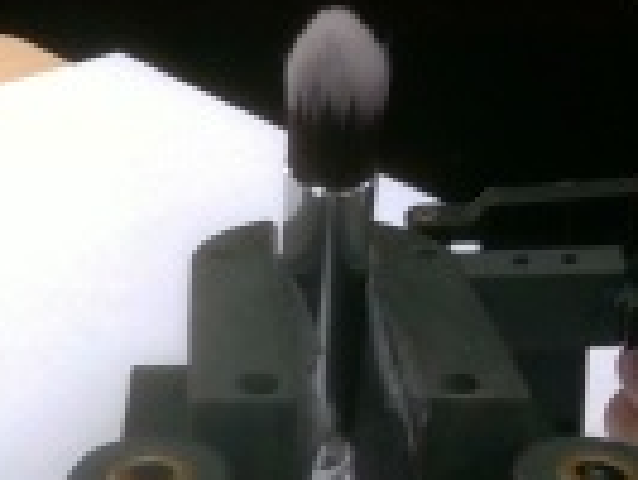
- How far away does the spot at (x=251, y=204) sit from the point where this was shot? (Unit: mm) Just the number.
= 510
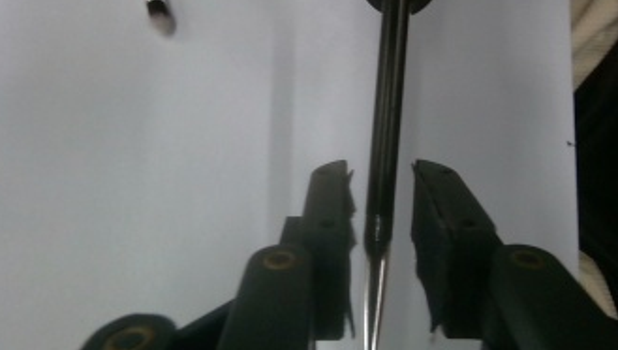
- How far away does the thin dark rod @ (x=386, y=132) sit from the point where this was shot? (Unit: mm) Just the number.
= 91
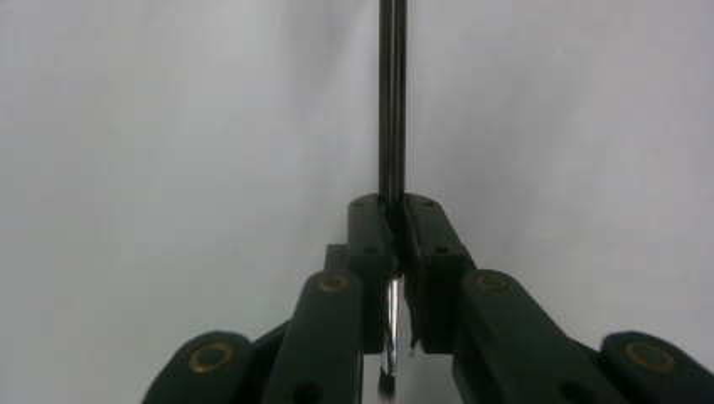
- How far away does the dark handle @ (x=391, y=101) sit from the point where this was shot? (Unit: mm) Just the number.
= 97
